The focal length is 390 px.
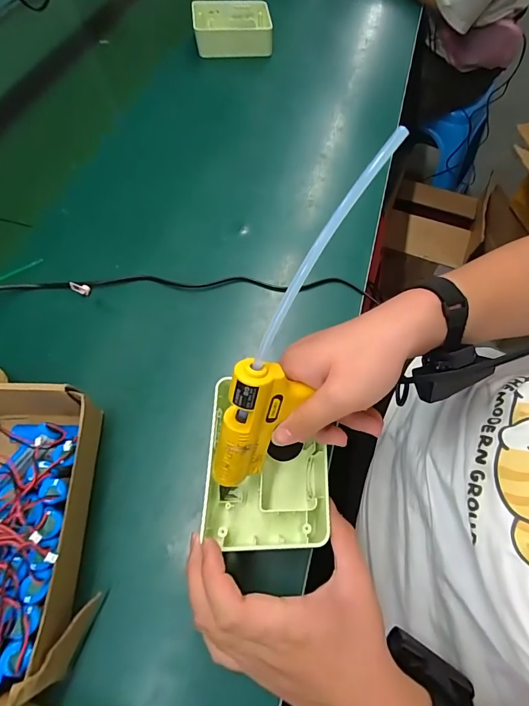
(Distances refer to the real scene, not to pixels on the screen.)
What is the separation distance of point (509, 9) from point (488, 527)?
45.70 inches

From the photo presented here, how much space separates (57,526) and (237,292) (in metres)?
0.278

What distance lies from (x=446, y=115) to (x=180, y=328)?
1.084 meters

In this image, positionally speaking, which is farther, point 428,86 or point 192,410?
point 428,86

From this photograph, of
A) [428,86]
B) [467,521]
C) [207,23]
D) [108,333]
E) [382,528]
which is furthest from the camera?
[428,86]

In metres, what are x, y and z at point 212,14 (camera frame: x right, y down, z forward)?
(-0.095, -0.651, 0.678)

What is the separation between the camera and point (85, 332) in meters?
0.481

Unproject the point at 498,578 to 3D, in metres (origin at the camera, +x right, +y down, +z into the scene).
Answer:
(0.187, 0.172, 0.305)

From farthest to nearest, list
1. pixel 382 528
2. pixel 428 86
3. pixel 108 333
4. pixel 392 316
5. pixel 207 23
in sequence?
pixel 428 86 > pixel 207 23 > pixel 108 333 > pixel 382 528 > pixel 392 316

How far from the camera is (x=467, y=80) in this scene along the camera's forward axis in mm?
893

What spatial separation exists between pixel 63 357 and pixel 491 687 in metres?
0.523

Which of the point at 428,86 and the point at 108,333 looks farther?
the point at 428,86

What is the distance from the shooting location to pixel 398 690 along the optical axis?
297mm

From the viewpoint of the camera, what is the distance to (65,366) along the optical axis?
0.465m

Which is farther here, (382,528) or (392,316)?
(382,528)

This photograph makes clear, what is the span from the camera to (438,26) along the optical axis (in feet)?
2.868

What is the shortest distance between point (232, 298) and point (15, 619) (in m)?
0.322

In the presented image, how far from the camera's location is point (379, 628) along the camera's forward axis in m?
0.323

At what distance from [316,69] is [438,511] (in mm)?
776

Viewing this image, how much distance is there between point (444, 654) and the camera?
0.374 m

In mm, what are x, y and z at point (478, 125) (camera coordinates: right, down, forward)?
(693, -744, 1076)

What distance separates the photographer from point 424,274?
3.476 feet

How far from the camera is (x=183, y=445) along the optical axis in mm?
427
